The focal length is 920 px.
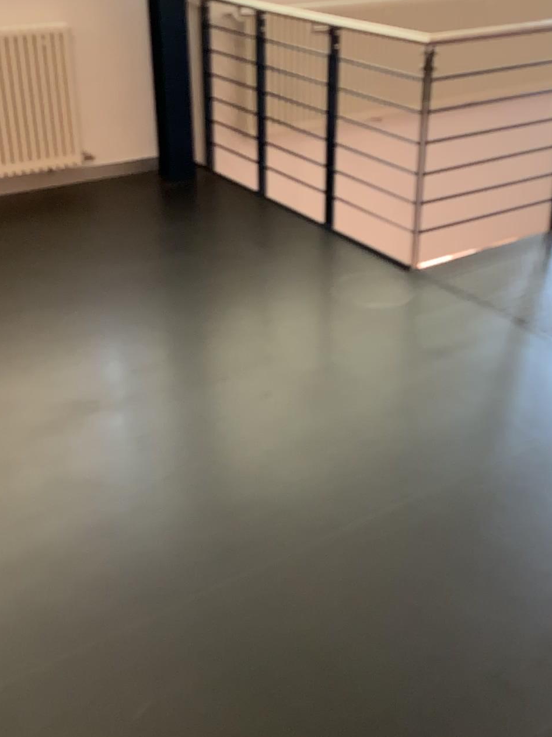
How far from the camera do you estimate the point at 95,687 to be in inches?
78.1

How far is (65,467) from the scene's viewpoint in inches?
106

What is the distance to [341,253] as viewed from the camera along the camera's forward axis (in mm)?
4146

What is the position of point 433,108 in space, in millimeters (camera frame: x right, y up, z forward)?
(676, 1116, 3846)

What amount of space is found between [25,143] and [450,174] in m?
2.25

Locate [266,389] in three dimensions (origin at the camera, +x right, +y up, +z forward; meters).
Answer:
(-0.03, -0.07, 3.07)

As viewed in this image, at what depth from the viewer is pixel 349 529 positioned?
7.99 ft

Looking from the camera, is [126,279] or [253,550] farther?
[126,279]

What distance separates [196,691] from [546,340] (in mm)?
1980

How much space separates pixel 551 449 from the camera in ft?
9.00

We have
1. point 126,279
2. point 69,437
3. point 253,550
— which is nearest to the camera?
point 253,550

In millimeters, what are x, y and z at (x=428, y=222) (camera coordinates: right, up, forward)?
(678, 647, 4013)

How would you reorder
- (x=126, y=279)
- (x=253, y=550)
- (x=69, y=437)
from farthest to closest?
(x=126, y=279), (x=69, y=437), (x=253, y=550)

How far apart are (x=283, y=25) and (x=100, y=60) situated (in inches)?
42.6

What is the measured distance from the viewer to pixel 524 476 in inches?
103

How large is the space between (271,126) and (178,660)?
3.26 m

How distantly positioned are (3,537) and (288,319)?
1478 millimetres

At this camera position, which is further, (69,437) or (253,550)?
(69,437)

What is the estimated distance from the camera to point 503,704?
6.32 ft

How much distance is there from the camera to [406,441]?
2789 millimetres

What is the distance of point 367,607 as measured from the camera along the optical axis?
2173 mm

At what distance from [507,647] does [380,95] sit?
8.90ft
